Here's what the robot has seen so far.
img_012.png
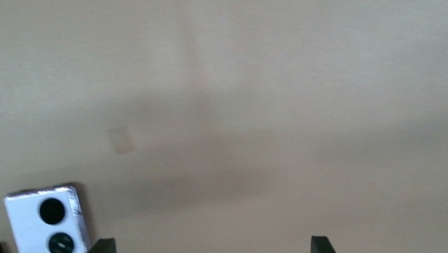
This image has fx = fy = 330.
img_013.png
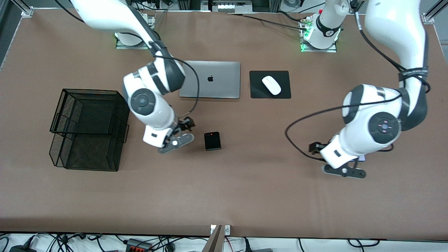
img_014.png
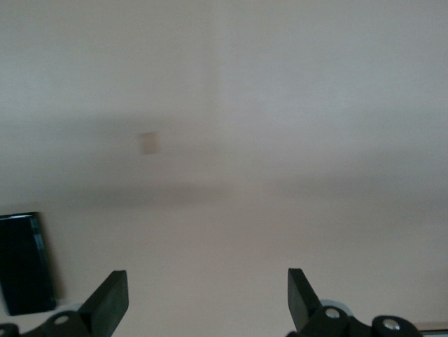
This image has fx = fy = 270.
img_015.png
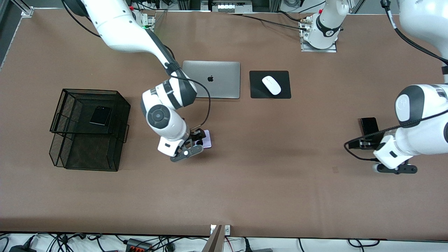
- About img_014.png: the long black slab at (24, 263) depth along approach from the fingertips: 0.225 m
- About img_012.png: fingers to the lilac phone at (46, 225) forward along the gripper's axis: 0.193 m
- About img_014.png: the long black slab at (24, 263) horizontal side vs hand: left
